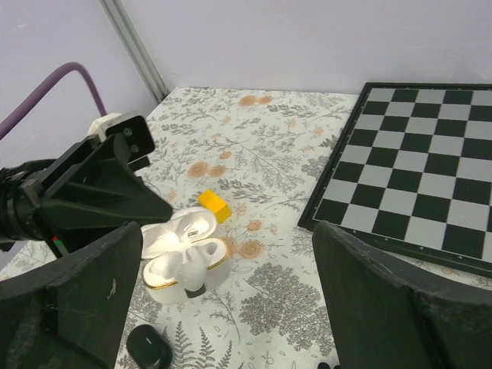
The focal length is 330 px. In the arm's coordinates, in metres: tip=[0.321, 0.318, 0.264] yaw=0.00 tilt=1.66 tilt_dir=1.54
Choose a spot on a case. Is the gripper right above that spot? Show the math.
Case: at (170, 278)
Going straight down, the gripper lands: below the image
Gap right in the image: about -0.046 m
Gap up in the image: about 0.003 m
Image right, in the arm's axes = (cos(yaw), sin(yaw)) = (cos(0.00), sin(0.00)) = (1.000, 0.000)
Image up, in the arm's axes = (-sin(yaw), cos(yaw)) = (0.000, 1.000)
Move = gap right * image right + gap up * image up = -0.046 * (1.000, 0.000) + 0.003 * (0.000, 1.000) = (-0.046, 0.003) m
New position = tip + move = (0.321, 0.318) + (-0.046, 0.003) = (0.275, 0.321) m
Length of the move = sqrt((-0.046)^2 + 0.003^2) = 0.046 m
Lined up (within 0.02 m)? 0.046 >= 0.02, so no
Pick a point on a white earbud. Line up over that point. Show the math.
White earbud: at (194, 265)
Going straight down, the gripper lands: below the image
Gap right in the image: about -0.032 m
Gap up in the image: about 0.009 m
Image right, in the arm's axes = (cos(yaw), sin(yaw)) = (cos(0.00), sin(0.00)) = (1.000, 0.000)
Image up, in the arm's axes = (-sin(yaw), cos(yaw)) = (0.000, 1.000)
Move = gap right * image right + gap up * image up = -0.032 * (1.000, 0.000) + 0.009 * (0.000, 1.000) = (-0.032, 0.009) m
New position = tip + move = (0.321, 0.318) + (-0.032, 0.009) = (0.289, 0.327) m
Length of the move = sqrt((-0.032)^2 + 0.009^2) = 0.033 m
Lined up to begin with (within 0.02 m)? 0.033 >= 0.02, so no
